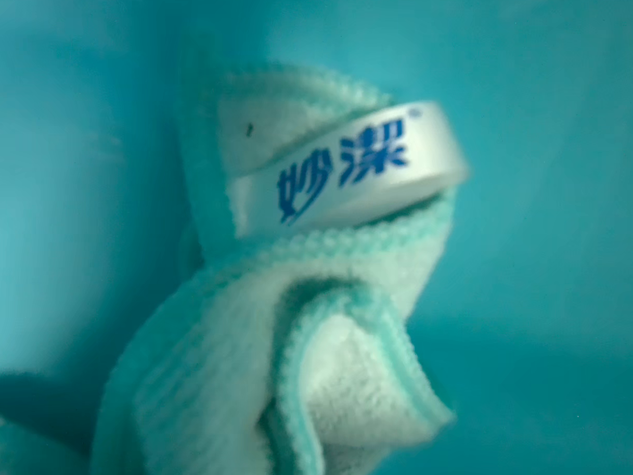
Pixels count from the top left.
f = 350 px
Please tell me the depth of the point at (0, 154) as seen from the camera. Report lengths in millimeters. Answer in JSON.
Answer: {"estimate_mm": 52}
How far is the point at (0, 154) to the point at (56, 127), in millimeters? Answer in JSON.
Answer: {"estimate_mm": 10}
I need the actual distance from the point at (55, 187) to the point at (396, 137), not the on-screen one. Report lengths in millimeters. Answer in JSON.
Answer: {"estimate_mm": 65}
